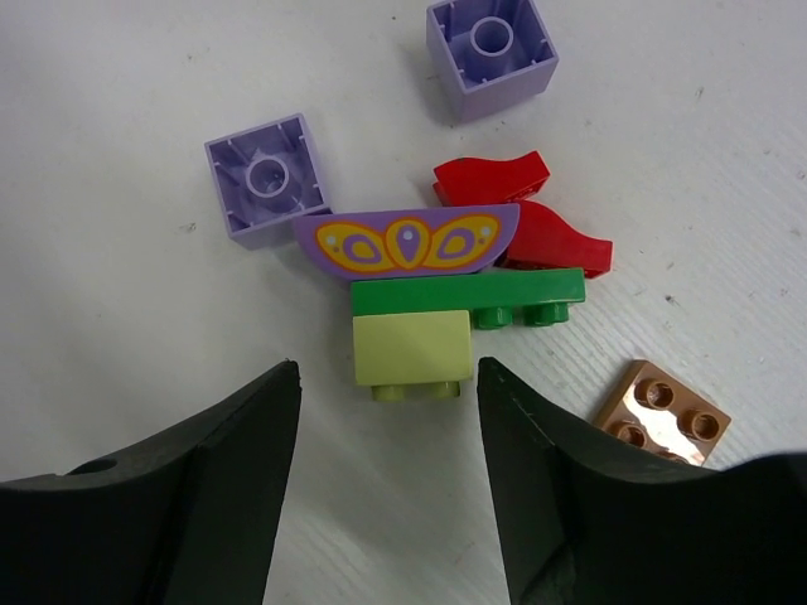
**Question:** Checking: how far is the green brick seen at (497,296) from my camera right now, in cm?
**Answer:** 14cm

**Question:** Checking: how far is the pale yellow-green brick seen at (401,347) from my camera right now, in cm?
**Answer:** 13cm

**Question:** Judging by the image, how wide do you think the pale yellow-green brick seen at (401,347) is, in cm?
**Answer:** 2cm

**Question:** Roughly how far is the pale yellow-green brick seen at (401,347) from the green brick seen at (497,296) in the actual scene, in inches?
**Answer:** 1in

